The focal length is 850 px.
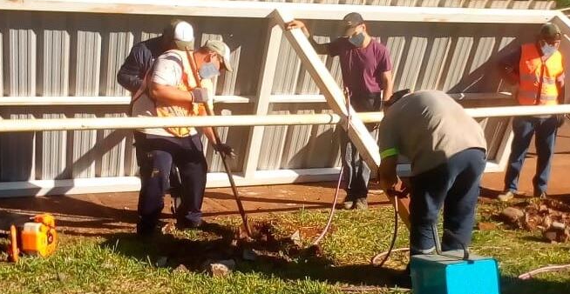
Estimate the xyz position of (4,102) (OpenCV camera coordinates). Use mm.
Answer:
(-2451, -393, 7677)

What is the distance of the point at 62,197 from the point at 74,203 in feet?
0.92

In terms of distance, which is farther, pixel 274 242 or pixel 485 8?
pixel 485 8

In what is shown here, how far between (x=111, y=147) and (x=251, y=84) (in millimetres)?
1485

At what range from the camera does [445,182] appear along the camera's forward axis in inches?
211

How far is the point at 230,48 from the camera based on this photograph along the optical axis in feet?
27.0

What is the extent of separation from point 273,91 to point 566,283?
154 inches

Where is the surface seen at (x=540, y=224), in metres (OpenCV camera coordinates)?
(2.24, 0.68, 7.34)

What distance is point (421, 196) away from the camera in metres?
5.47

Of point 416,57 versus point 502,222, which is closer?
point 502,222

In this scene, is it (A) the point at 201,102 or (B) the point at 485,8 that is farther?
(B) the point at 485,8

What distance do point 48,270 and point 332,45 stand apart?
11.5 ft

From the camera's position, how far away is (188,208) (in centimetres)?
706

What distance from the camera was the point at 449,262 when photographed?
15.2ft

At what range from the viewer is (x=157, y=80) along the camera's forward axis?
6.56 meters

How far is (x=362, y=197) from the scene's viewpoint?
26.6ft

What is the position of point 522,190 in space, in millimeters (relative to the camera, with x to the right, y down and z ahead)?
(2539, 471, 8998)

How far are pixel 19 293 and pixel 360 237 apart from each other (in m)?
2.73

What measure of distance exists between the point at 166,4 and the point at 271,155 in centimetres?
223

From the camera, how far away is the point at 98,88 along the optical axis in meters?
8.04

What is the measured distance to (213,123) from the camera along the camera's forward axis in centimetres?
596
